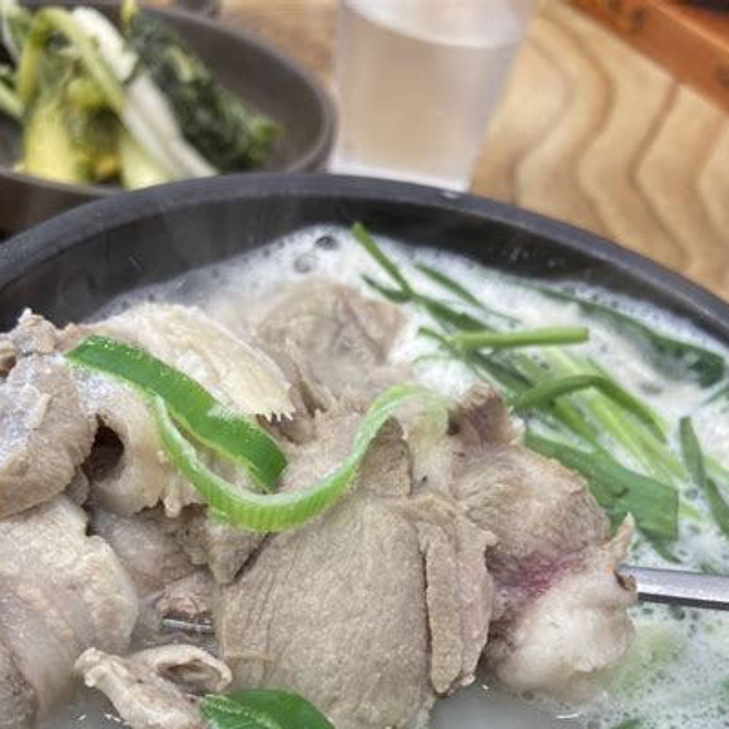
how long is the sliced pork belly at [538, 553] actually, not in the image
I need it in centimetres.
6
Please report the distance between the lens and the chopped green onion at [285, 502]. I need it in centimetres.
28
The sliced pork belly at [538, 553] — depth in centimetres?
30
